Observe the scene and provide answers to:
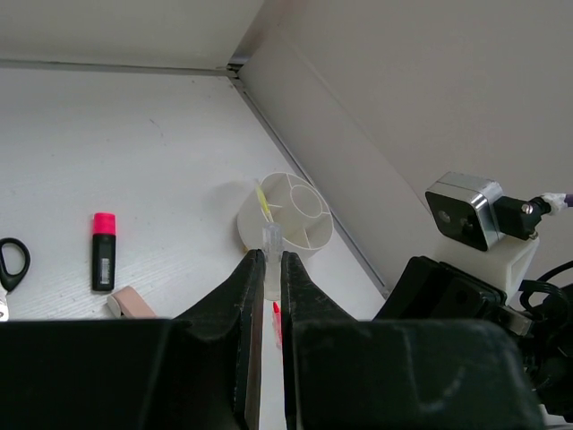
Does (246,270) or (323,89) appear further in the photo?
(323,89)

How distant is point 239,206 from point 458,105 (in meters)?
0.442

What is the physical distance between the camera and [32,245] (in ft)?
1.333

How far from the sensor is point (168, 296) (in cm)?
46.9

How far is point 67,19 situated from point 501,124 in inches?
28.69

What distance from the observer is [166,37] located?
2.192ft

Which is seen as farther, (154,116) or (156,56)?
(156,56)

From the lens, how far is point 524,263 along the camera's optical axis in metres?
0.204

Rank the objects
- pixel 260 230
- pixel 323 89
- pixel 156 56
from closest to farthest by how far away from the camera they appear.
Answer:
pixel 260 230 < pixel 156 56 < pixel 323 89

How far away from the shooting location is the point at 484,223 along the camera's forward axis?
20.5cm

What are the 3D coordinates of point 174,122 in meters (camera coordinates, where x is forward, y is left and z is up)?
(0.650, 0.214, 0.182)

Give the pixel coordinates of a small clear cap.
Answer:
(271, 242)

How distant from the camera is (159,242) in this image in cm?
50.3

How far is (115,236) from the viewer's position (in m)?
0.458

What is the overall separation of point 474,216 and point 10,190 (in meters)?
0.501

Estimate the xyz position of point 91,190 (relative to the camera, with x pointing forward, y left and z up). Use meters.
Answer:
(0.485, 0.275, 0.042)

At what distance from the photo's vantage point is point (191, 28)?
68.6 cm

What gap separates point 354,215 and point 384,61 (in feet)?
1.088
